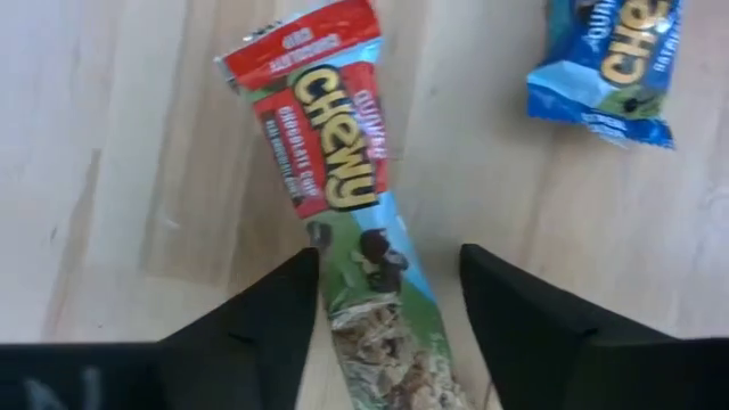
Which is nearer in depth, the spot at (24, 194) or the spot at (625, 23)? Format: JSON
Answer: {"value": "spot at (625, 23)"}
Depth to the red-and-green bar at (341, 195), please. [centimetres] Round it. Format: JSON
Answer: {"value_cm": 8}
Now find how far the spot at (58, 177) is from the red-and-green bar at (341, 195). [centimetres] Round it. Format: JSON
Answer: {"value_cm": 8}
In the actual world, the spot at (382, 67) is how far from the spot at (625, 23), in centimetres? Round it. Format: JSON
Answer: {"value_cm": 6}
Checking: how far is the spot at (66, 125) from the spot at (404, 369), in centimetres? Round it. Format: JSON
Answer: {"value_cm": 11}
